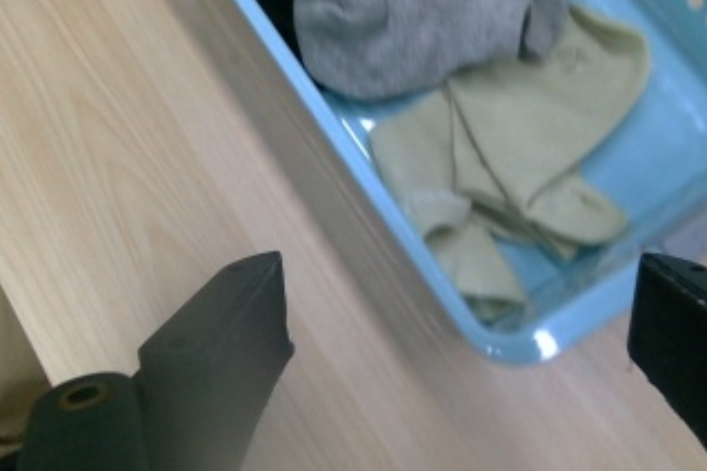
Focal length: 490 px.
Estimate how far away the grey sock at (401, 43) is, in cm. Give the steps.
True span ≈ 12.8 cm
Edge pixels: (299, 43), (552, 43)
Span in pixels = 552 − 299 = 253 px
Depth = focal length × true span / span in pixels = 490 × 12.8 / 253 = 24.8 cm
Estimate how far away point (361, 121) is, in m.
0.24
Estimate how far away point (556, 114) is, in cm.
23.9
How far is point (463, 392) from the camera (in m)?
0.22
